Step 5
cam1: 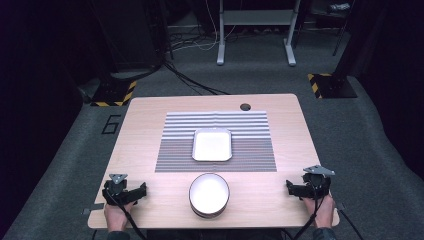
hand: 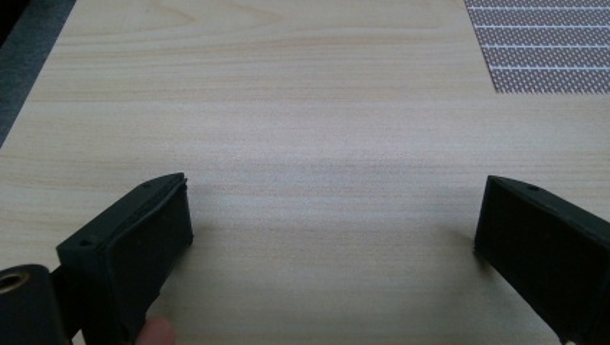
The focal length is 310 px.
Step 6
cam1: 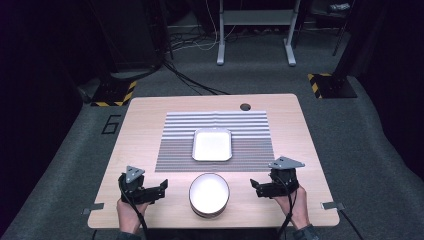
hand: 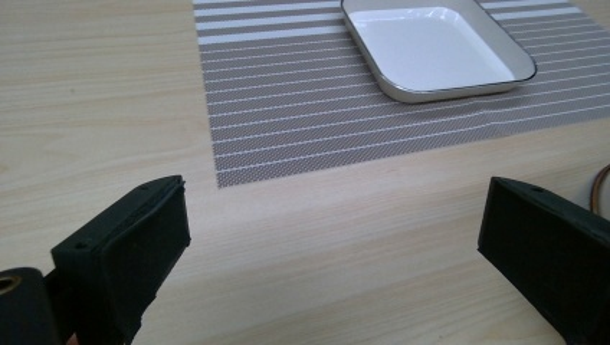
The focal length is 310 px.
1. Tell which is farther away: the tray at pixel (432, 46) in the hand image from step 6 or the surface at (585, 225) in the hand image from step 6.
The tray at pixel (432, 46) in the hand image from step 6.
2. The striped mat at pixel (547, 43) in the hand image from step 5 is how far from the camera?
0.137 m.
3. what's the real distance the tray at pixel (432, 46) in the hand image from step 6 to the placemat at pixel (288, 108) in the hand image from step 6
0.168 m.
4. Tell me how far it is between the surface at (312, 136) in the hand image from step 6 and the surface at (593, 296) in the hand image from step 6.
0.187 m.
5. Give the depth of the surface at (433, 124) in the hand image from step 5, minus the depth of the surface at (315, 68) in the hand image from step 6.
-0.157 m.
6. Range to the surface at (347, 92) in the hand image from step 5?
0.126 m.
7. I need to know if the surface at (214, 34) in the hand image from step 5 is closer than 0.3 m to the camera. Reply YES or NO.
YES.
